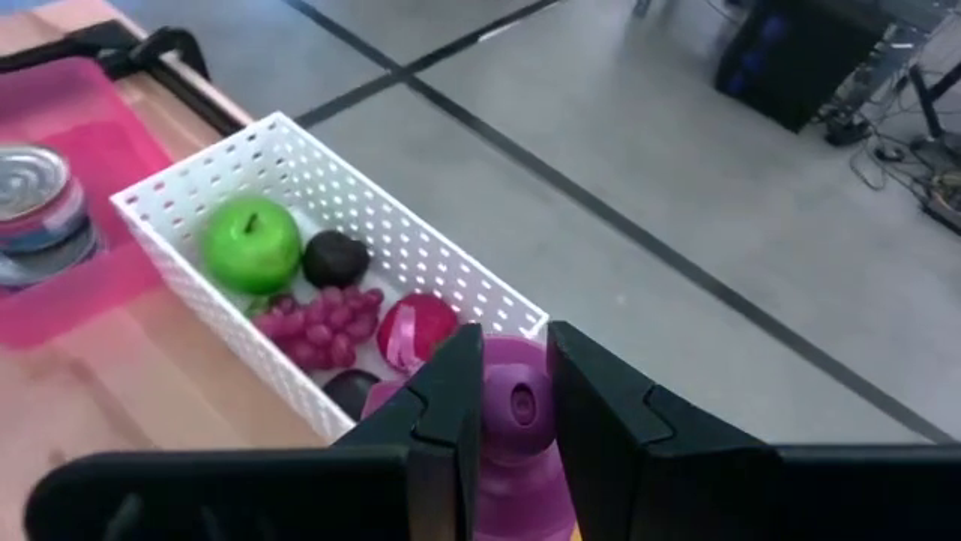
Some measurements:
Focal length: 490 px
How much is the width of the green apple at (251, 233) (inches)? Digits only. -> 3.0
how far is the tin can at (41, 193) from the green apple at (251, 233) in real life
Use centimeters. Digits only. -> 16.1
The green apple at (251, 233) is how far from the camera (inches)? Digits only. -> 15.5
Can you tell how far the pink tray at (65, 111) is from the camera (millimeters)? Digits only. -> 508
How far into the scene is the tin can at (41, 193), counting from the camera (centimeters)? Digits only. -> 37.6
